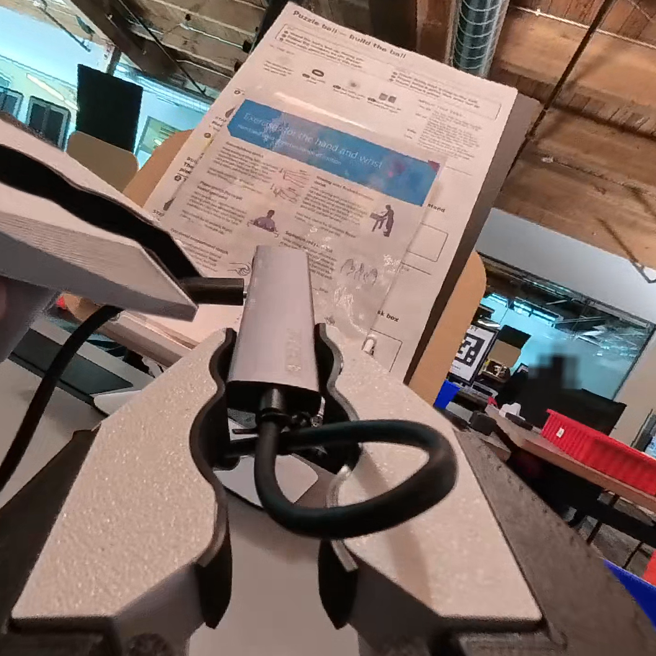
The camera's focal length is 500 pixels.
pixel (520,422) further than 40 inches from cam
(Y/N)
Y
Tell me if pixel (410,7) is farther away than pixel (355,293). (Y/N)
Y
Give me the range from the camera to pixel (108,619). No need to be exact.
2 inches
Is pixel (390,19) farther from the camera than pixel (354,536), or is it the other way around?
Pixel (390,19)
